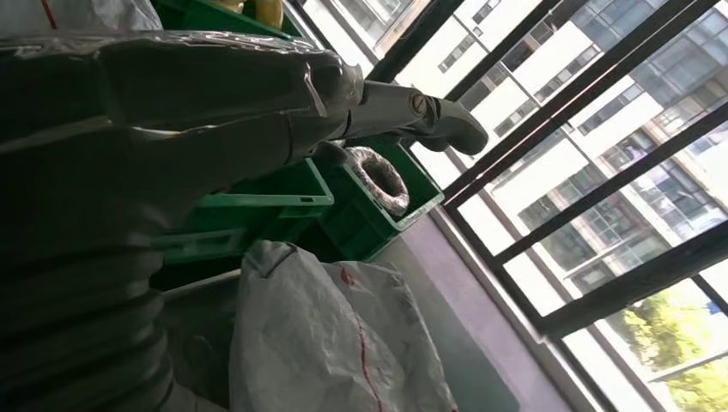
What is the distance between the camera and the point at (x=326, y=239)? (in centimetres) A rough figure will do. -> 58 centimetres from the camera.
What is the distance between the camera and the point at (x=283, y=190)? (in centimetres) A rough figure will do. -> 50 centimetres from the camera.
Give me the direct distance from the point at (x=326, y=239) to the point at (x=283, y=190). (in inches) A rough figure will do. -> roughly 5 inches
